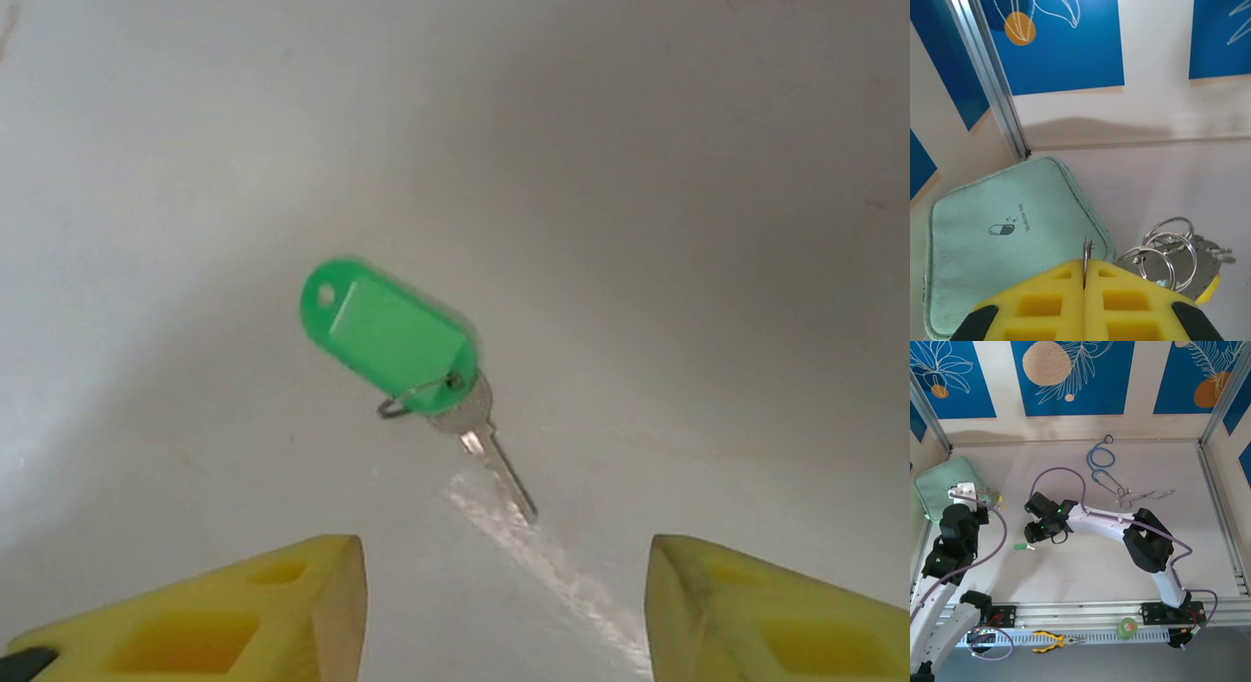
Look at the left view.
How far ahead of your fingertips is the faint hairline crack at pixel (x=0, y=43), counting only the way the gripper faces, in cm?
15.7 centimetres.
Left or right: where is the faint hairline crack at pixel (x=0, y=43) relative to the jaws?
Left.
